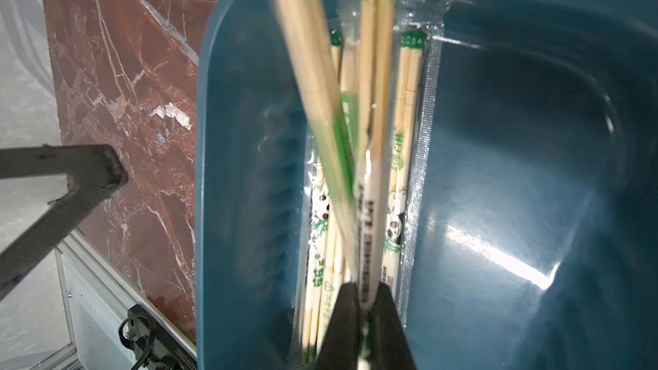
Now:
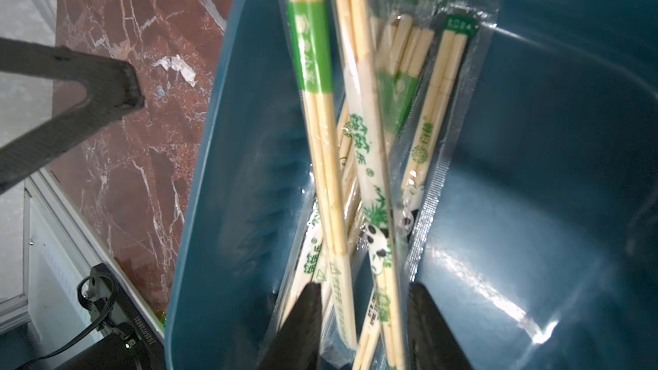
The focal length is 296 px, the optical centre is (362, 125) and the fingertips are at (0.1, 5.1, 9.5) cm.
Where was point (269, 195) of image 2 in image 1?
[272, 221]
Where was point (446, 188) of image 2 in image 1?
[427, 182]
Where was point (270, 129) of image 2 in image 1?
[263, 162]
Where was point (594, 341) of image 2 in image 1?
[594, 274]
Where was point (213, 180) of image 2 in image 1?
[220, 216]
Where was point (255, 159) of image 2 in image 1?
[253, 191]
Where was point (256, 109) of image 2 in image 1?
[244, 151]
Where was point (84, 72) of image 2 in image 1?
[69, 163]
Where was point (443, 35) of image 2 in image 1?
[399, 52]
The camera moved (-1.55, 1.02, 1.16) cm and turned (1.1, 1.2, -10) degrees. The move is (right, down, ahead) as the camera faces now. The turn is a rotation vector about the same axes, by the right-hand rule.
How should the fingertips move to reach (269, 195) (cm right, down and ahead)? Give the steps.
In image 1: (272, 221)
Lens distortion: small
Corrected for the turn = (272, 221) rotated by (-1.1, -1.2, 10) degrees = (249, 210)
Disparity in x = 249 - 269 = -20 px
Pixels from centre = 249 - 362 = -113 px
Depth = (focal length * move right - pixels from centre * move ahead) / disparity = (296 * (-1.55) - (-113) * 1.16) / (-20) = (-458.8 - (-131.08)) / (-20) = -327.72 / (-20) = 16.4 cm
Right of the camera ~ -5.2 cm
Down from the camera ~ 3.6 cm
Offset = (right, down, depth) - fingertips = (-5.2, 3.6, 16.4) - (0.1, 5.1, 9.5) = (-5.3, -1.5, 6.9) cm
Is that point where the fingertips would close? no
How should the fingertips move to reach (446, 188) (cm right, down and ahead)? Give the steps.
In image 1: (427, 182)
Lens distortion: small
Corrected for the turn = (427, 182) rotated by (-1.1, -1.2, 10) degrees = (409, 198)
Disparity in x = 409 - 446 = -37 px
Pixels from centre = 409 - 362 = 47 px
Depth = (focal length * move right - pixels from centre * move ahead) / disparity = (296 * (-1.55) - 47 * 1.16) / (-37) = (-458.8 - 54.52) / (-37) = -513.32 / (-37) = 13.9 cm
Right of the camera ~ 3.9 cm
Down from the camera ~ 2.8 cm
Offset = (right, down, depth) - fingertips = (3.9, 2.8, 13.9) - (0.1, 5.1, 9.5) = (3.8, -2.3, 4.4) cm
Is that point where the fingertips would close? no
